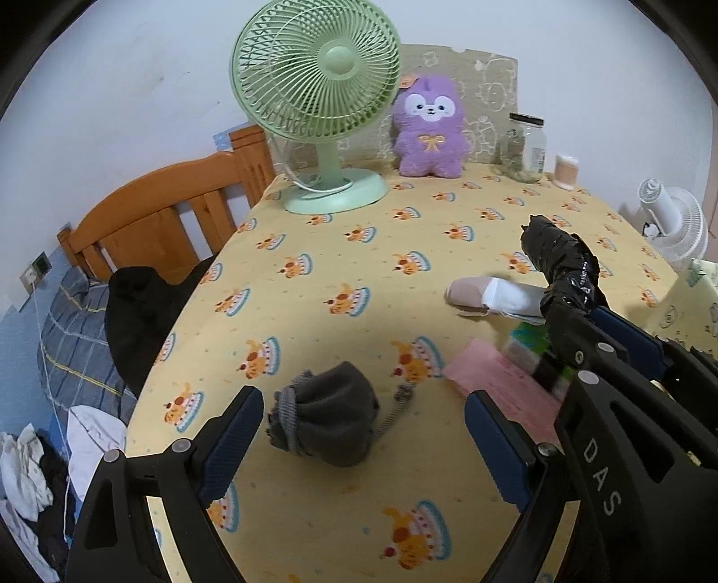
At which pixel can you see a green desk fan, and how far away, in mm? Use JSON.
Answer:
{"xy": [314, 90], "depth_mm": 220}

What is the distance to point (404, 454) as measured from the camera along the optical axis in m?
0.141

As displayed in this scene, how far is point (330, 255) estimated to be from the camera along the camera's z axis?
29.1cm

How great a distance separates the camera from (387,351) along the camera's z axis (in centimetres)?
19.5

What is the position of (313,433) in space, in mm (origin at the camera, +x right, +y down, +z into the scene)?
(-23, 57, 122)

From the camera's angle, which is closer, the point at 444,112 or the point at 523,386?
the point at 523,386

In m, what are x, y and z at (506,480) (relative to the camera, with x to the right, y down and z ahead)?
(0.045, 0.052, 0.066)

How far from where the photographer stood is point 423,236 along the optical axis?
0.303m

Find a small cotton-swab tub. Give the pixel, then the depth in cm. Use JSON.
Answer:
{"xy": [566, 171], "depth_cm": 39.7}

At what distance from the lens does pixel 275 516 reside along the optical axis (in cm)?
11.9

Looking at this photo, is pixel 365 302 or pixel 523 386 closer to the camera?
pixel 523 386

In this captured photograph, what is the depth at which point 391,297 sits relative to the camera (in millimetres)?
234

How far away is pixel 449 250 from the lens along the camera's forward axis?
0.277 metres

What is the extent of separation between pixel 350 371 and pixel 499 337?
0.394 feet

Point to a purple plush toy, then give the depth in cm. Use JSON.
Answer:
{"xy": [429, 130], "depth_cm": 39.6}

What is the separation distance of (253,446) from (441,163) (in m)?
0.495

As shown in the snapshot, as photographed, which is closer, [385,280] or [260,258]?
[385,280]

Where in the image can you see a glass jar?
[523,148]

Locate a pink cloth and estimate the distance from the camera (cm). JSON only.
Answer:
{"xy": [503, 386], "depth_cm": 15.2}

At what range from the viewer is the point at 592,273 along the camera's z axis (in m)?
0.111

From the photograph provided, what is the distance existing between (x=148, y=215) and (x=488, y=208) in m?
0.805
